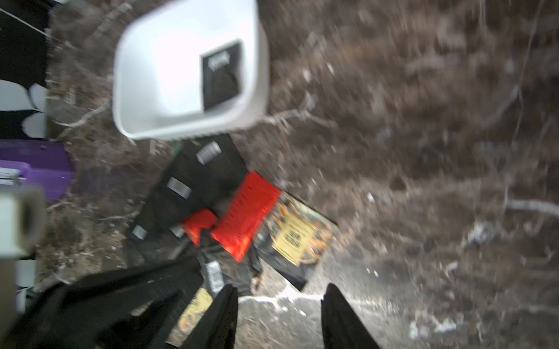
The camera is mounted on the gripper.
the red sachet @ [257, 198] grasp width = 5.0 cm
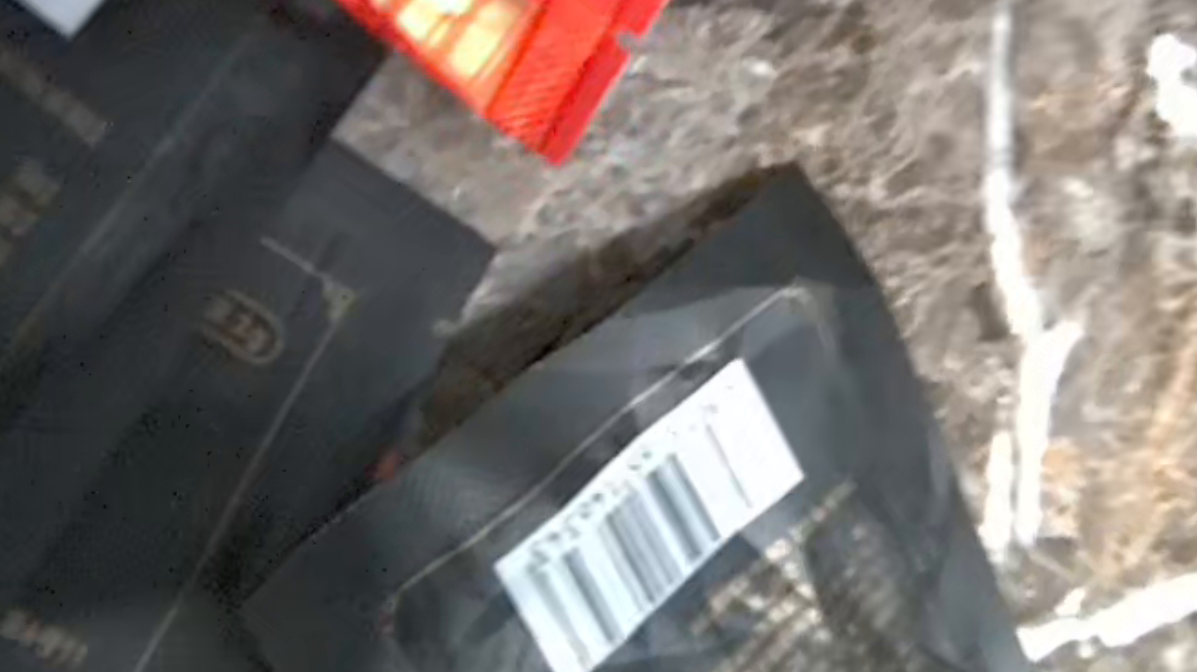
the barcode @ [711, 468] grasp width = 1.6 cm
